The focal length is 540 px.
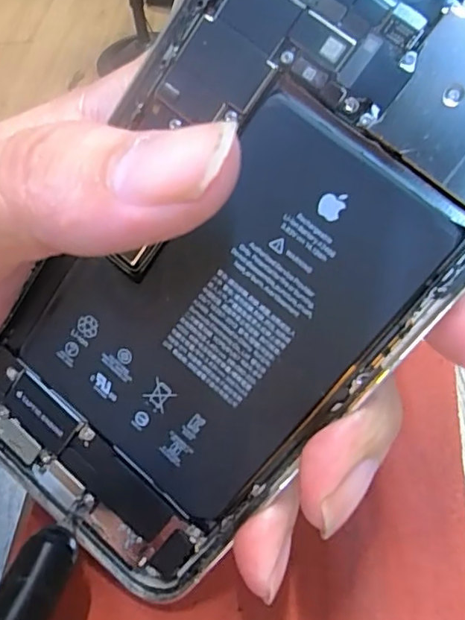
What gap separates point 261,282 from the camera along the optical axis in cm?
11.3

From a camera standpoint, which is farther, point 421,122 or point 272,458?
point 272,458

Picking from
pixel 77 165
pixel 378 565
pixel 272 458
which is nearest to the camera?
pixel 77 165

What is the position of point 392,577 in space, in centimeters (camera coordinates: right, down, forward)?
(3.9, 6.3, 14.2)

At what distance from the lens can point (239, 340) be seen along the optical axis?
11.8 cm

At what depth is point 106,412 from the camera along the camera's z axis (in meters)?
0.134

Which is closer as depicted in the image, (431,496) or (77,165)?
(77,165)

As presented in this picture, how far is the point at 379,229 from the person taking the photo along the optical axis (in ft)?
0.336

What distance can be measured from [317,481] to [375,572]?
1.96 inches

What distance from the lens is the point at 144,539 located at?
0.461 ft

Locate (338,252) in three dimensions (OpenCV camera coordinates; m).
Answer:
(0.021, -0.012, 0.106)

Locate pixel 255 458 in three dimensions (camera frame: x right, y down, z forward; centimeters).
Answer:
(0.5, 3.1, 12.5)

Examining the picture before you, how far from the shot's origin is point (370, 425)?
11.2 centimetres

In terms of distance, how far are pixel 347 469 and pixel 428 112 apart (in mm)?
68

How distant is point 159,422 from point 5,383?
4.3 centimetres

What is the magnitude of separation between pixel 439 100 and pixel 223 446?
0.278 feet

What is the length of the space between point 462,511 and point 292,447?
0.191 feet

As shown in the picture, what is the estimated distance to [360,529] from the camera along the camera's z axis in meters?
0.149

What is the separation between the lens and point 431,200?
0.098 meters

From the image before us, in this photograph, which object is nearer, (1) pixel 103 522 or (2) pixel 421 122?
(2) pixel 421 122

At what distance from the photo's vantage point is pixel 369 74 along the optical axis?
94mm

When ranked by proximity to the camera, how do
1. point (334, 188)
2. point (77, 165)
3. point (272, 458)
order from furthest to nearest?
point (272, 458)
point (334, 188)
point (77, 165)

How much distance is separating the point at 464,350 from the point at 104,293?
0.077m
